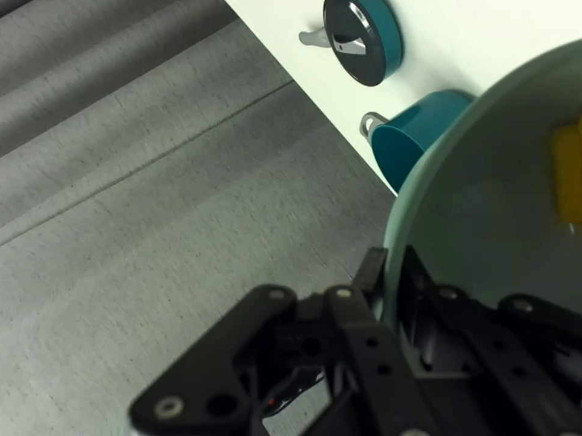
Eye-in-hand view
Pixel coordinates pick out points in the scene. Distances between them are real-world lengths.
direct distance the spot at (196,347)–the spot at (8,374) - 99.2cm
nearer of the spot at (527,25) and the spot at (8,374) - The spot at (527,25)
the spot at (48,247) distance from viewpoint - 94.2cm
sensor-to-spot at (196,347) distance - 10.3cm
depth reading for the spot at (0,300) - 91.5cm
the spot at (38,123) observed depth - 104.8cm
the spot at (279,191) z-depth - 100.5cm
